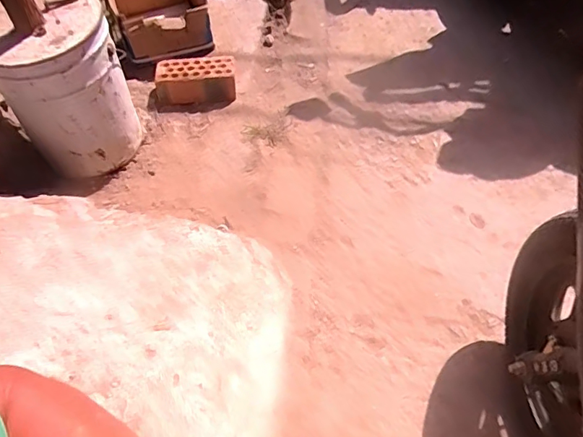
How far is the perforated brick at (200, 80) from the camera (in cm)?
147.3
